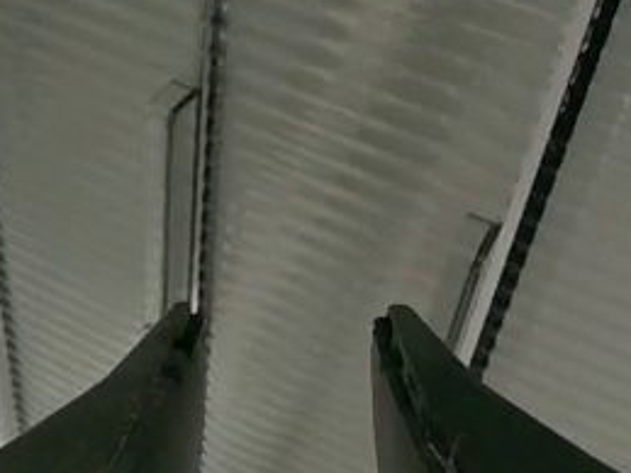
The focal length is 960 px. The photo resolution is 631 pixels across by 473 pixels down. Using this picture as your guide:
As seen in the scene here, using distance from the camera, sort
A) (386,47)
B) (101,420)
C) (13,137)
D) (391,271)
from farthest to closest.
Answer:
(13,137), (391,271), (386,47), (101,420)

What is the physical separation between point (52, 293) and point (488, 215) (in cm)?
10.6

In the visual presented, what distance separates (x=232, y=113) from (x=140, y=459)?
0.078 meters

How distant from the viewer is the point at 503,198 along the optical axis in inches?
5.56

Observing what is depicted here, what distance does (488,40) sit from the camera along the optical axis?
126 mm

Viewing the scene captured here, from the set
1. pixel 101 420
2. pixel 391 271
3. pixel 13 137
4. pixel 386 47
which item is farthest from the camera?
pixel 13 137

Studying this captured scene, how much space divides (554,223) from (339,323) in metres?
0.048

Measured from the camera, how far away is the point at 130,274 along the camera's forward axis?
0.191 m

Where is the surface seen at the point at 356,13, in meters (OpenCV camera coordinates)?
(0.006, -0.031, 0.132)

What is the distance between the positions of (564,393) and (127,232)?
84 mm

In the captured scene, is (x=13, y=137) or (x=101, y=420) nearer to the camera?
(x=101, y=420)

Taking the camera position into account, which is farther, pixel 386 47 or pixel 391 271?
pixel 391 271

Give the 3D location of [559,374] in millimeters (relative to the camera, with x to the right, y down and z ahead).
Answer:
(40, 22, 159)

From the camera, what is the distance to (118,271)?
0.630 ft

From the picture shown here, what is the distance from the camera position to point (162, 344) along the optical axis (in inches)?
4.78

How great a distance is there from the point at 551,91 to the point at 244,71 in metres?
0.047

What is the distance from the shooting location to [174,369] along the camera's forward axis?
0.112m

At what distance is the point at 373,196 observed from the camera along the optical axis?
5.97 inches

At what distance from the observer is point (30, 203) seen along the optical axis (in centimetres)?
19.1

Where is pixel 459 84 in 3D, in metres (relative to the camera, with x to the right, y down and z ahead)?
(0.020, -0.021, 0.132)

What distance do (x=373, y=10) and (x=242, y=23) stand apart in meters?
0.022

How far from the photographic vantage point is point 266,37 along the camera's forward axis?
5.54 inches

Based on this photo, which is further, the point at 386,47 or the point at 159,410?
the point at 386,47
